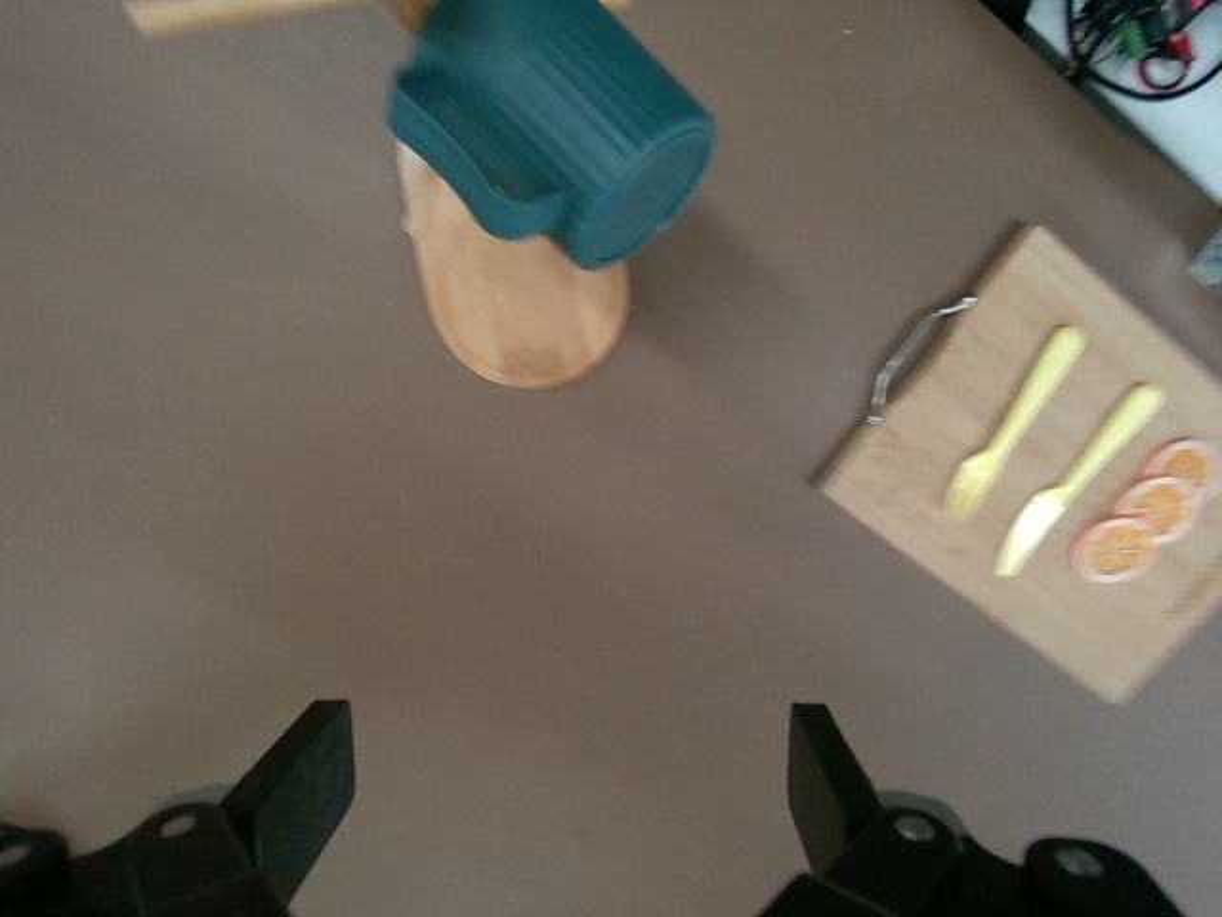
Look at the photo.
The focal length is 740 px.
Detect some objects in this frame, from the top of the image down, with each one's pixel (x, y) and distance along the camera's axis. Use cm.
teal ribbed mug: [548, 117], 26.1 cm
wooden cutting board: [520, 314], 51.7 cm
yellow knife: [1131, 415], 54.6 cm
yellow fork: [976, 474], 55.4 cm
wooden cutting board: [892, 476], 55.5 cm
orange slice: [1169, 505], 56.7 cm
orange slice: [1119, 547], 57.4 cm

